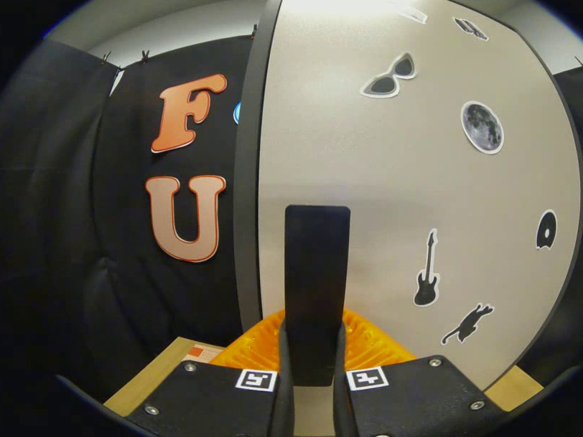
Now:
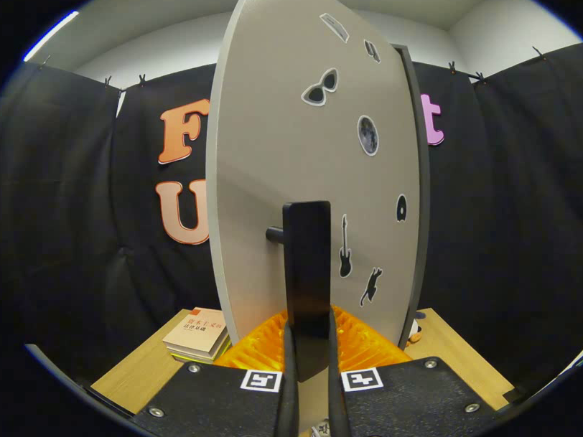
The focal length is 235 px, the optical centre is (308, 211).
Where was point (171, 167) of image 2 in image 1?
[168, 158]
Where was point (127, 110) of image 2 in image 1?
[122, 88]
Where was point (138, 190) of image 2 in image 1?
[126, 186]
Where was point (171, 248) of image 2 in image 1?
[165, 263]
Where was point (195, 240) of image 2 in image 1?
[195, 257]
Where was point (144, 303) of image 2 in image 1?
[132, 325]
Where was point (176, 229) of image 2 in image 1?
[169, 241]
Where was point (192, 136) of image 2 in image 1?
[197, 118]
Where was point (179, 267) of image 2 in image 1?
[174, 287]
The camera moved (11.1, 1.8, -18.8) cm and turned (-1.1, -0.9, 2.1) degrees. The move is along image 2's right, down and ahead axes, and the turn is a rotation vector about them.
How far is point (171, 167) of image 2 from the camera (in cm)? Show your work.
In image 1: (168, 158)
Lens distortion: too large to triangulate
Estimated depth ≈ 83.1 cm
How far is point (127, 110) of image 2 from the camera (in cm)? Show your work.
In image 1: (122, 88)
Lens distortion: too large to triangulate
Estimated depth ≈ 82.2 cm
